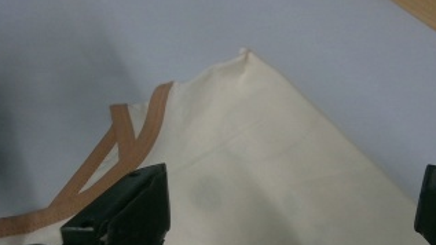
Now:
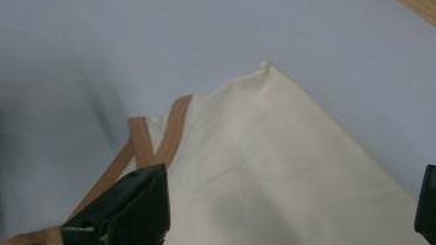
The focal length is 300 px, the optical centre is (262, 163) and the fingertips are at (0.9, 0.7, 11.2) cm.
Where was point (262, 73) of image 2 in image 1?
[241, 59]
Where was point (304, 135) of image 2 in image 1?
[282, 119]
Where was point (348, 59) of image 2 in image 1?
[328, 47]
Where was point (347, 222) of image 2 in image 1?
[323, 199]
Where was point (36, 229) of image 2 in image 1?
[20, 212]
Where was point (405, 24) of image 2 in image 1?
[383, 12]
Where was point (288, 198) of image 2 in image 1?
[266, 179]
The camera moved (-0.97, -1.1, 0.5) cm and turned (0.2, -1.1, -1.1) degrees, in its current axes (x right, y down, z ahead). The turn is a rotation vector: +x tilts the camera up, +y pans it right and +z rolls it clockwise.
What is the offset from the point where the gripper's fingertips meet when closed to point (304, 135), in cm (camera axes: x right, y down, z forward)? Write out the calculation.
In image 1: (282, 119)
Lens distortion: small
Without the rotation = (282, 119) rotated by (-0.2, 1.1, 1.1) degrees = (289, 120)
Parallax in x = 289 - 304 = -15 px
Pixels from centre = 289 - 262 = 27 px
Depth = (focal length · move right - pixels from centre · move ahead) / parallax = (300 · (-0.97) - 27 · 0.5) / (-15) = (-291 - 13.5) / (-15) = -304.5 / (-15) = 20.3 cm
Right of the camera = (x - centre x) · depth / focal length = (304 - 262) · 20.3 / 300 = 2.8 cm
Down from the camera = (y - centre y) · depth / focal length = (135 - 163) · 20.3 / 300 = -1.9 cm
From the fingertips = (right, down, depth) - fingertips = (2.8, -1.9, 20.3) - (0.9, 0.7, 11.2) = (1.9, -2.6, 9.1) cm
Would the fingertips close on that exact spot? no
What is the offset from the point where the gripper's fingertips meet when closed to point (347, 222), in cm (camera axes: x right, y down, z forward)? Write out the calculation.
In image 1: (323, 199)
Lens distortion: small
Without the rotation = (323, 199) rotated by (-0.2, 1.1, 1.1) degrees = (328, 201)
Parallax in y = 201 - 222 = -21 px
Pixels from centre = 201 - 163 = 38 px
Depth = (focal length · move down - pixels from centre · move ahead) / parallax = (300 · (-1.1) - 38 · 0.5) / (-21) = (-330 - 19) / (-21) = -349 / (-21) = 16.6 cm
Right of the camera = (x - centre x) · depth / focal length = (347 - 262) · 16.6 / 300 = 4.7 cm
Down from the camera = (y - centre y) · depth / focal length = (222 - 163) · 16.6 / 300 = 3.3 cm
From the fingertips = (right, down, depth) - fingertips = (4.7, 3.3, 16.6) - (0.9, 0.7, 11.2) = (3.8, 2.6, 5.4) cm
Would the fingertips close on that exact spot? no
